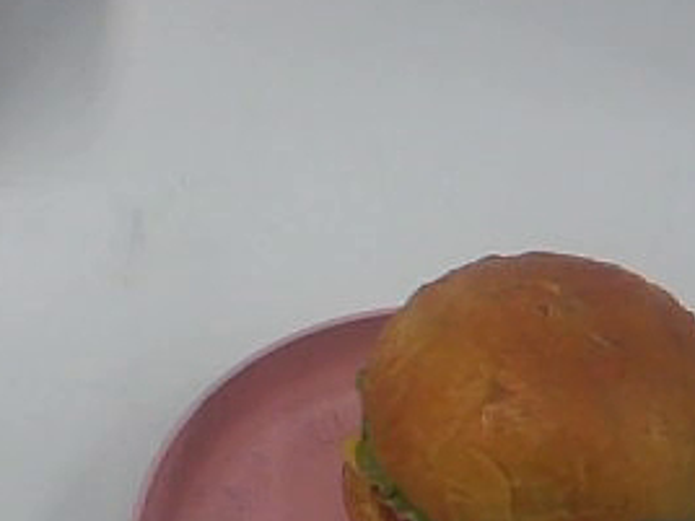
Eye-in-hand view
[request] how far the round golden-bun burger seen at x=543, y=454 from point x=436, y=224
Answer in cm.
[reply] 20.4 centimeters.
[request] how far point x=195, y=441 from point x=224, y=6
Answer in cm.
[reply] 27.5 centimeters.
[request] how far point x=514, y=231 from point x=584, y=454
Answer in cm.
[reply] 20.3 centimeters.
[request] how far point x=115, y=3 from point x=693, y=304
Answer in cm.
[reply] 30.5 centimeters.
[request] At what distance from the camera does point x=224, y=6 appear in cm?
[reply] 63.1 centimeters.
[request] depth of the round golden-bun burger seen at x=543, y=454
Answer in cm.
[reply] 33.8 centimeters.
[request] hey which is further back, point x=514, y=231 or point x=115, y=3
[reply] Point x=115, y=3.
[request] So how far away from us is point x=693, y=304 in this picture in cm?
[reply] 51.0 centimeters.
